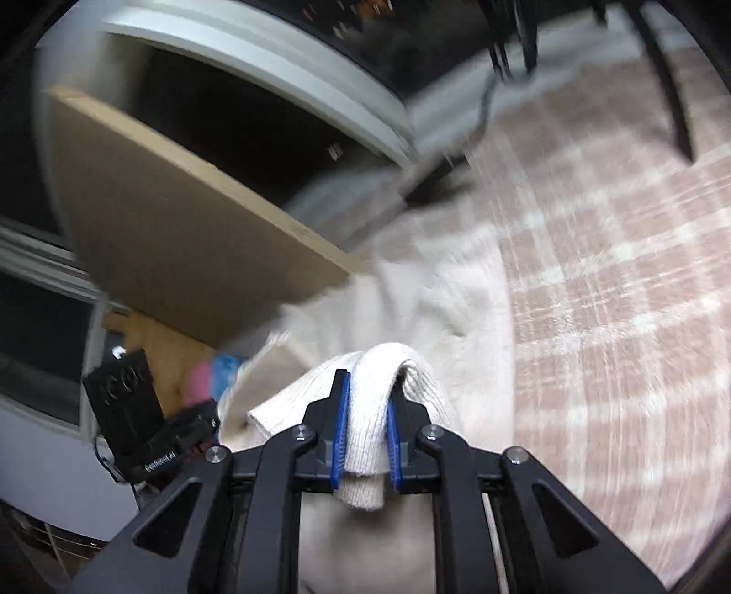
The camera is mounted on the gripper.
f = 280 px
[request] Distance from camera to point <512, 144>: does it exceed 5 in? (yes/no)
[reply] Yes
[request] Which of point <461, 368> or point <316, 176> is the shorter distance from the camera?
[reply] Point <461, 368>
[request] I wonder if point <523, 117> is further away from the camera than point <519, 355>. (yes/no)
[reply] Yes
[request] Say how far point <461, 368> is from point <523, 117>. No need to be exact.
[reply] 8 in
